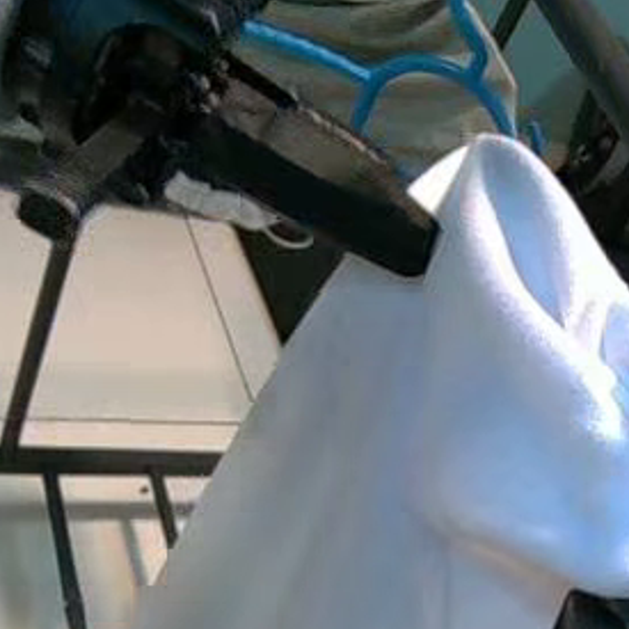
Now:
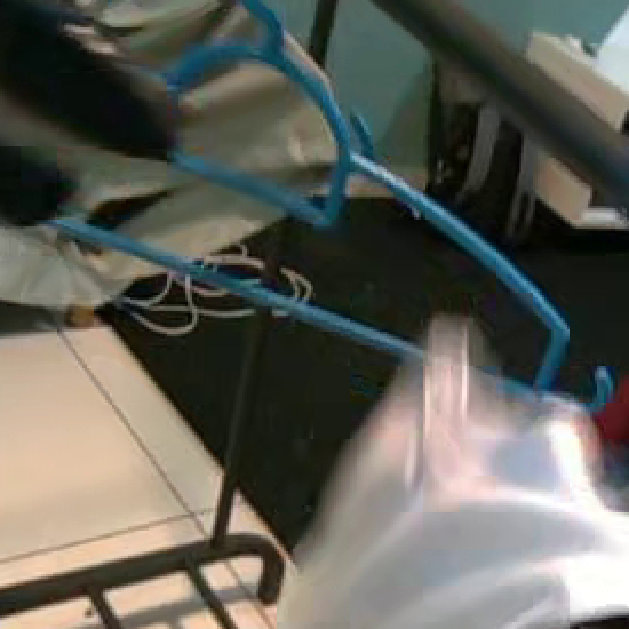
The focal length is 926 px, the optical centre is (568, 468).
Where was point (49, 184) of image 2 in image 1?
moved
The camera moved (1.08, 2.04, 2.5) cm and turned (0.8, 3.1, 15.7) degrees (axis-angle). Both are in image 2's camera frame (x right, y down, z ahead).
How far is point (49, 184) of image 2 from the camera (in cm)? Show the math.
In image 1: it moved, so can't triangulate
Depth ≈ 19.6 cm
